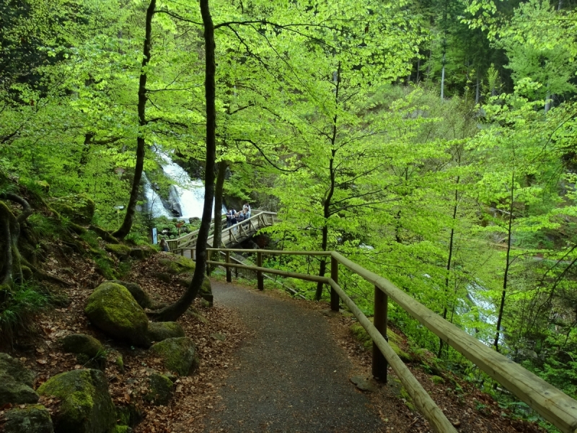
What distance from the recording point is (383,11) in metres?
5.03

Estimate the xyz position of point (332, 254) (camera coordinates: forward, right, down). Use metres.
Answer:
(5.57, 0.76, 0.66)

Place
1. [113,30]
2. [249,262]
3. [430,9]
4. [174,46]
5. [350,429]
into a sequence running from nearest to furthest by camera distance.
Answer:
[350,429], [174,46], [113,30], [249,262], [430,9]

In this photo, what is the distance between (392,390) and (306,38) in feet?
17.5

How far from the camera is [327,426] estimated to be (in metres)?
2.80

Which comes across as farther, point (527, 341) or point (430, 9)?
point (430, 9)

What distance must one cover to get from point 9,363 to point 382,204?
20.9 ft

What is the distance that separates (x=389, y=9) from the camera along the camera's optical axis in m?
5.47

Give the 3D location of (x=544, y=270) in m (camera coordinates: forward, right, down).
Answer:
(7.80, 6.22, 1.32)

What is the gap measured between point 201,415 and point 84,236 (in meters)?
4.49

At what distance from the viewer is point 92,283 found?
4793 mm

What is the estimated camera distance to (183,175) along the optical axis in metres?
20.6

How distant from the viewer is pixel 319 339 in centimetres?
477

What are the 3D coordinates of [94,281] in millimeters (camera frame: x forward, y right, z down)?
(4883, -2960, 994)

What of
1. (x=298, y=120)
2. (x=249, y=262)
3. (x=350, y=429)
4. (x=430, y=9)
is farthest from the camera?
(x=430, y=9)

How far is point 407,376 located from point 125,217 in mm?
7611

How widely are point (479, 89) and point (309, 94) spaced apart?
35903 millimetres

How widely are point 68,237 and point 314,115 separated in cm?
860

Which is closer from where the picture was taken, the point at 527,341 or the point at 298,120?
the point at 298,120

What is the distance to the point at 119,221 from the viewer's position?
1234cm

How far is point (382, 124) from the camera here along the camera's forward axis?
21.9ft

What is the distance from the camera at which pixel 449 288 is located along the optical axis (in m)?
7.14

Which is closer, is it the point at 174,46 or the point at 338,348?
the point at 338,348
